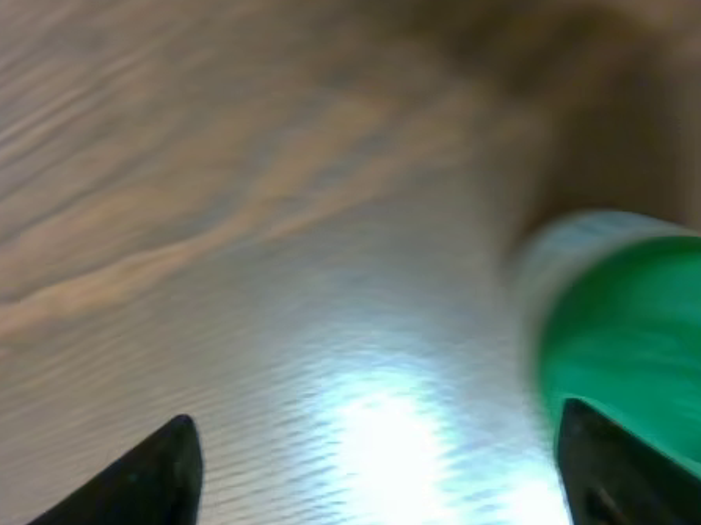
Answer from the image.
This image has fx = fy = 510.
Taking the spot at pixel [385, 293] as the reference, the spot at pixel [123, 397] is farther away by 3.5 centimeters.
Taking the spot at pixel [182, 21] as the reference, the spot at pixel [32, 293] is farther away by 4.0 centimeters.
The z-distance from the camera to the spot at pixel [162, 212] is 21.4 centimeters.
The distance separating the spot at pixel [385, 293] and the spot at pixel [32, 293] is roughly 16.3 centimeters.
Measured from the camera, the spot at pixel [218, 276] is 21.5 centimeters away.
